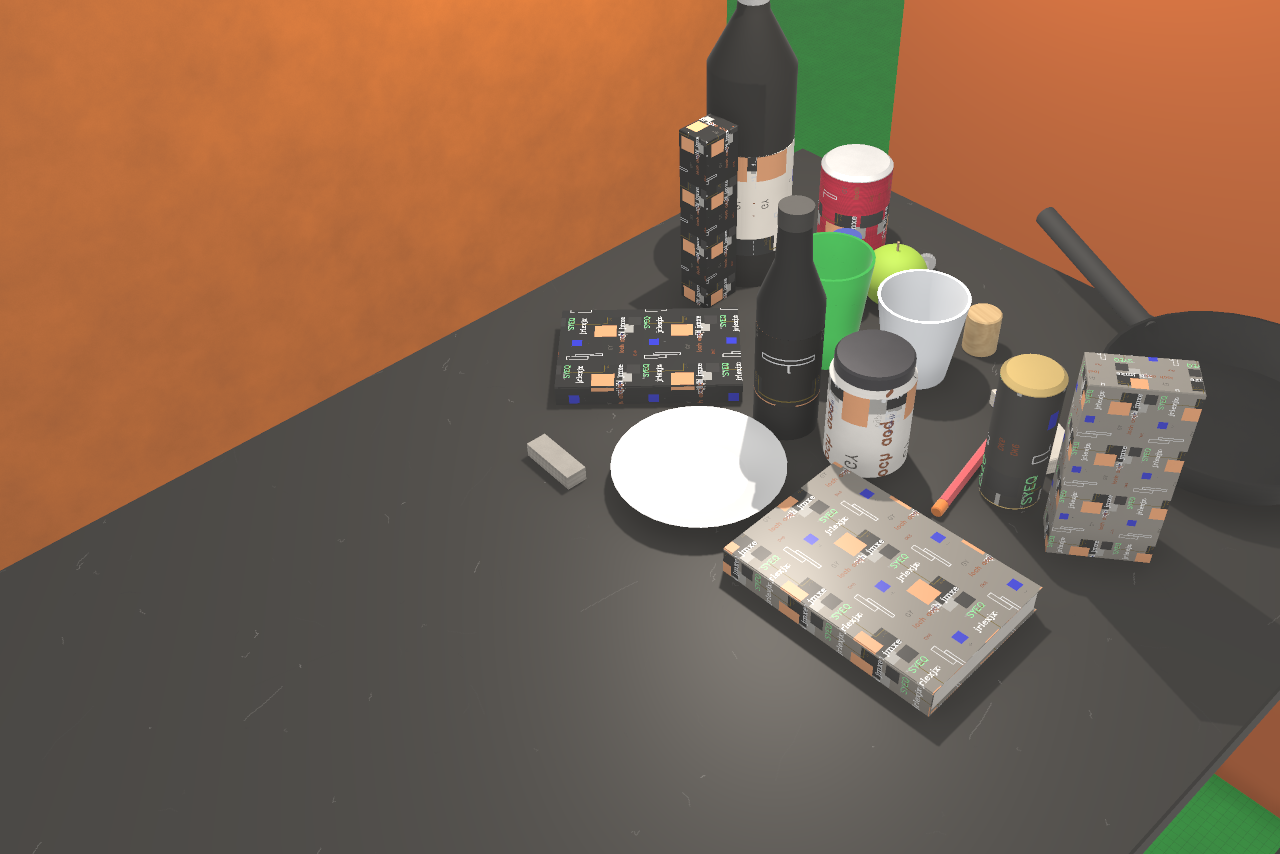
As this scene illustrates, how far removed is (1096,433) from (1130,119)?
0.603m

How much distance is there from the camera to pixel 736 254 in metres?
1.323

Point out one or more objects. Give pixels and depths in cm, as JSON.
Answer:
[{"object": "cup", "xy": [925, 305], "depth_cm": 122.6}, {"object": "can", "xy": [856, 192], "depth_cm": 130.4}]

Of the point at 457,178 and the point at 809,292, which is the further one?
the point at 457,178

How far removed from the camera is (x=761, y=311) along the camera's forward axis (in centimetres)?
109.1

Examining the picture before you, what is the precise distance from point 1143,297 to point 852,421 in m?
0.617

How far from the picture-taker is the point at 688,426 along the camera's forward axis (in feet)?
3.836

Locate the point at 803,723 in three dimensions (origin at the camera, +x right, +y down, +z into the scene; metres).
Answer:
(0.120, 0.218, 0.939)

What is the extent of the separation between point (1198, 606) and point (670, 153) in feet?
2.888

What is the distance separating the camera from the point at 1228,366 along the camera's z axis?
1218mm

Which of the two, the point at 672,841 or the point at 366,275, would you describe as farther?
the point at 366,275

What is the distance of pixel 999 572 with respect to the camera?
3.298 feet

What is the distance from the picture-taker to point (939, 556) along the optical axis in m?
1.020

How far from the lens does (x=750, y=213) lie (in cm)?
128.7

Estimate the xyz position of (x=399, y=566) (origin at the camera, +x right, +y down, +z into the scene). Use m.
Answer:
(-0.201, 0.117, 1.069)

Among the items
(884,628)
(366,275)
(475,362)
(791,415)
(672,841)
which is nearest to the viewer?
(672,841)

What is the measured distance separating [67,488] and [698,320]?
0.644m

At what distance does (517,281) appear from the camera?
1546 millimetres
